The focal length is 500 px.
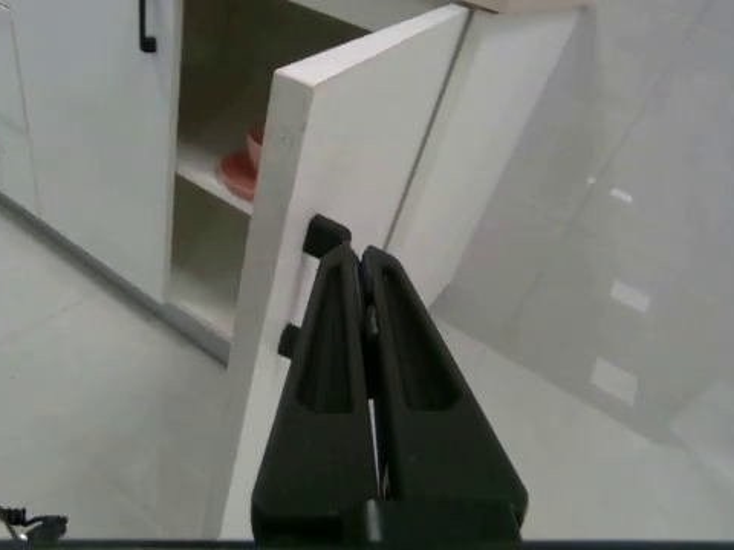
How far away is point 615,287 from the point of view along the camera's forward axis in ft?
3.777

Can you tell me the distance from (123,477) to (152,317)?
358 millimetres

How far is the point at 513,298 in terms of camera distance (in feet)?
4.204

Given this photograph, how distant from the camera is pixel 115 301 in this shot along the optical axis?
1.039m

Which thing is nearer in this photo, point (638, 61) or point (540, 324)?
point (638, 61)

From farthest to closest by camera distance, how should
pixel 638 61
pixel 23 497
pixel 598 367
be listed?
pixel 598 367 > pixel 638 61 > pixel 23 497

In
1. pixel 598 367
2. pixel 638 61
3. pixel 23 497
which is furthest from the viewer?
pixel 598 367

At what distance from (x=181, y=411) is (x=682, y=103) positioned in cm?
106.9

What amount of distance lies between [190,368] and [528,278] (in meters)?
0.806

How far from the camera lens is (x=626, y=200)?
3.487ft

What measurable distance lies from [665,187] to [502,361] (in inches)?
19.78

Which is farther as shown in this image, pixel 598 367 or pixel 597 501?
pixel 598 367

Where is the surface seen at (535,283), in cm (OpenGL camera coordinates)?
(40.3, -2.2, -123.5)

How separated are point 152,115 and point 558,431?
1.007m

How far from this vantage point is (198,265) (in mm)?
1028

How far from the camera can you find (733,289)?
3.420ft

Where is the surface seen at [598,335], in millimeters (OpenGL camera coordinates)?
(541, -143, -1218)

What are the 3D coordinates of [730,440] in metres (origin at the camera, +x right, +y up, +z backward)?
(0.807, -0.370, -1.177)

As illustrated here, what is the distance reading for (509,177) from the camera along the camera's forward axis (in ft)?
3.787

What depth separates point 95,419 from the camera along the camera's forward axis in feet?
2.731

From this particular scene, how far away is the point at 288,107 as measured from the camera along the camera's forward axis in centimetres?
19.9

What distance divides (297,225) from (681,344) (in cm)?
115.6

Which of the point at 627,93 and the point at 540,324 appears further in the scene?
the point at 540,324
